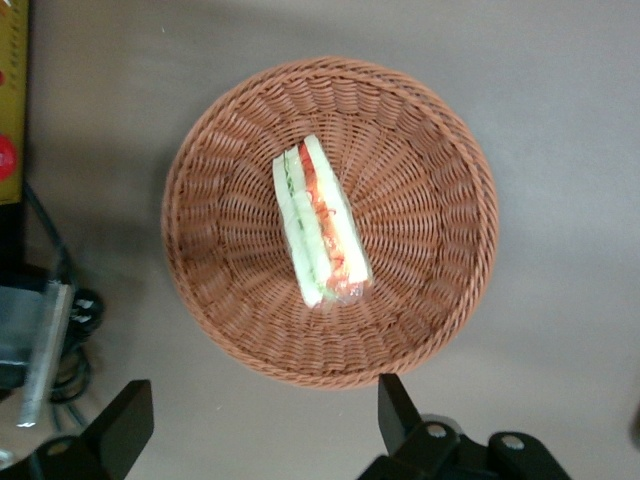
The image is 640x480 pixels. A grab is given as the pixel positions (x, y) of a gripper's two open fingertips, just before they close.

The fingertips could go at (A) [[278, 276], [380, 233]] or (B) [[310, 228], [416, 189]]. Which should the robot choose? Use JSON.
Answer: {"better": "A", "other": "finger_hits_object"}

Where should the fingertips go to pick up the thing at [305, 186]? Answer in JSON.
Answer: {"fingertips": [[289, 282], [362, 222]]}

